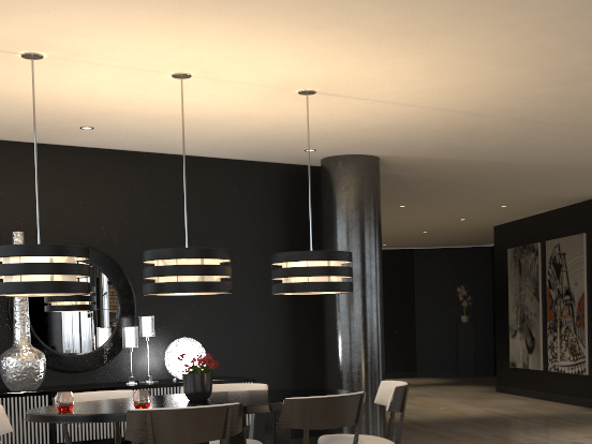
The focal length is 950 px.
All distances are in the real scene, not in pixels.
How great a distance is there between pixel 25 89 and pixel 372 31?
2350mm

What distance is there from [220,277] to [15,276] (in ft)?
4.37

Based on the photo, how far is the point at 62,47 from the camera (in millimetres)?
5297

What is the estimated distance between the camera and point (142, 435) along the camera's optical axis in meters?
4.82

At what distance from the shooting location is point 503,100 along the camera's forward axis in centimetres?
674

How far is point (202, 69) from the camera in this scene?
5.78 metres

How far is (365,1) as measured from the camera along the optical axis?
4661 millimetres

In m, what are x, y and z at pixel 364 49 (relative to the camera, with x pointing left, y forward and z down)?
(-0.38, 5.45, -0.95)

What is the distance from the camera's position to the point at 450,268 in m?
19.9

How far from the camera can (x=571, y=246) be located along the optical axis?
1281cm

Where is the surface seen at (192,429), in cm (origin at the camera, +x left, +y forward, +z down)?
(54, 483, 107)

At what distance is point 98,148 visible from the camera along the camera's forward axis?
8124 millimetres

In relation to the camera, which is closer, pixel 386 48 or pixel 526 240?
pixel 386 48

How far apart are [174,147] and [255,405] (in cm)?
347

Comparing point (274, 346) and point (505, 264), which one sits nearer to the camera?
point (274, 346)

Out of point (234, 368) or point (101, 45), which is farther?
point (234, 368)

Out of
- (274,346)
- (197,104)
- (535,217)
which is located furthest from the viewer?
(535,217)

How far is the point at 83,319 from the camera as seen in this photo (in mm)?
7858

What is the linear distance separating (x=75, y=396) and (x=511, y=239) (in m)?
10.1

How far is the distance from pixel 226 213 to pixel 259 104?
216 centimetres

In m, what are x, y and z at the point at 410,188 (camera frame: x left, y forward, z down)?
(-1.31, 10.99, -0.38)

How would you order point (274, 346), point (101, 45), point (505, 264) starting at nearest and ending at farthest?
point (101, 45)
point (274, 346)
point (505, 264)

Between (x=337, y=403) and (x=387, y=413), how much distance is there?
7143 mm
